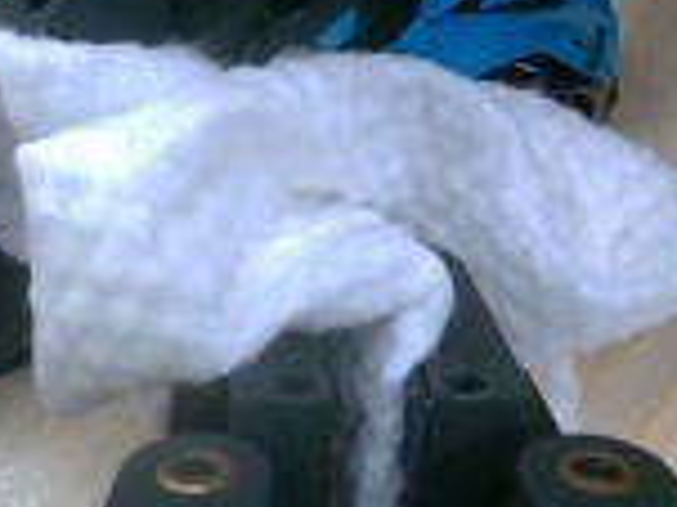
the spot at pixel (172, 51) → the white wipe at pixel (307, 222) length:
17 mm
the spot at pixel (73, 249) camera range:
64 mm
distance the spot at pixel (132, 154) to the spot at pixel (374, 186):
26 mm
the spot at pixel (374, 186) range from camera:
84 mm
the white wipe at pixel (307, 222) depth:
78 mm
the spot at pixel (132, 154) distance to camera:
64 mm
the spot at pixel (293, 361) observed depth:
76 mm
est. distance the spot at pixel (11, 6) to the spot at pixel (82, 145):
16 mm
